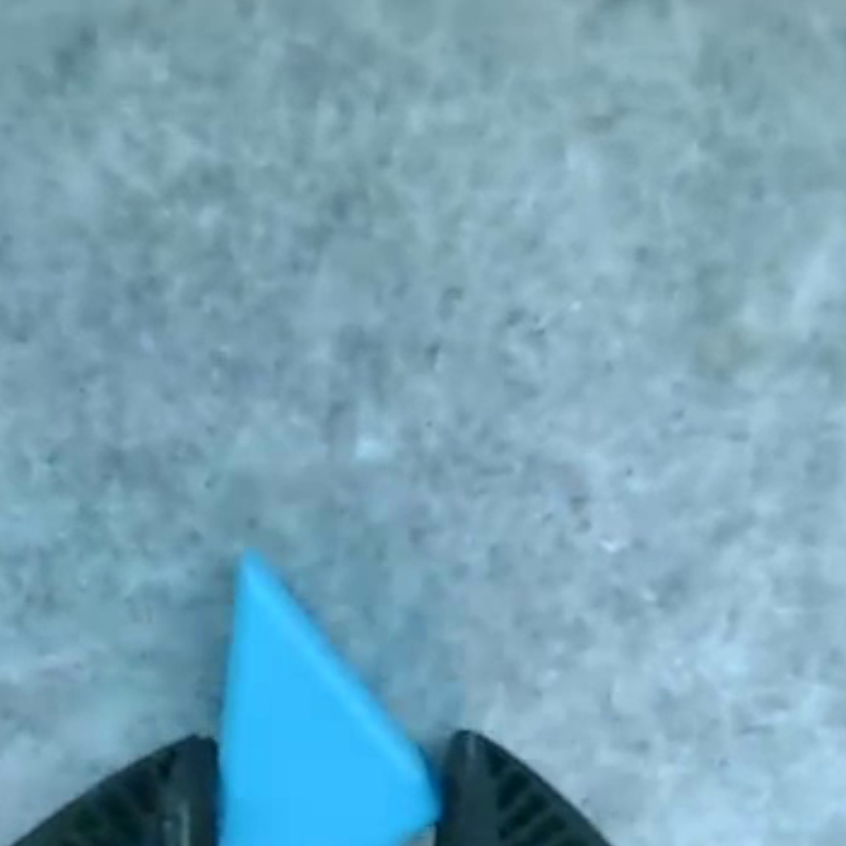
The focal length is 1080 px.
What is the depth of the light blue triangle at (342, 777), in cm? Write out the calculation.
Actual size ≈ 2.2 cm
Endpoints: (219, 767), (435, 786)
Apparent size = sqrt((435 - 219)^2 + (786 - 767)^2) = 217 px
Depth = focal length * actual size / apparent size = 1080 * 2.2 / 217 = 10.9 cm
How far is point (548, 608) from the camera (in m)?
0.118
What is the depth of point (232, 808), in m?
0.113
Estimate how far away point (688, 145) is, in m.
0.108
